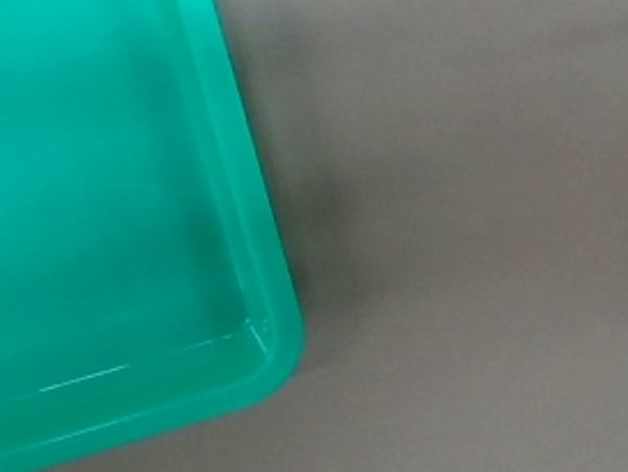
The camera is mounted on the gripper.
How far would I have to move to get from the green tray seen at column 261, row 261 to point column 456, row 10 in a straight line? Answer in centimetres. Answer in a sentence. The green tray seen at column 261, row 261 and point column 456, row 10 sit about 14.6 cm from each other.
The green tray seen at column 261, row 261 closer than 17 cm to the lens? no
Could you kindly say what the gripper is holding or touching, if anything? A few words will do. Nothing that can be seen
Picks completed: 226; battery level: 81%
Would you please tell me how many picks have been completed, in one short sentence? 226 picks have been completed.
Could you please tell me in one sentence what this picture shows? The picture shows the rounded corner of a green tray resting on a plain greyish-brown surface.
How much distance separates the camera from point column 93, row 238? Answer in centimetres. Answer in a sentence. In camera coordinates, point column 93, row 238 has a depth of 41.8 cm.
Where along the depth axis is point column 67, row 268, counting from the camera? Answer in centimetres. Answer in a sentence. The camera is separated from point column 67, row 268 by 42.2 cm.
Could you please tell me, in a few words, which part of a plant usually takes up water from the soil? The roots
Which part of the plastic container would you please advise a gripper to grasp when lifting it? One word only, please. Rim
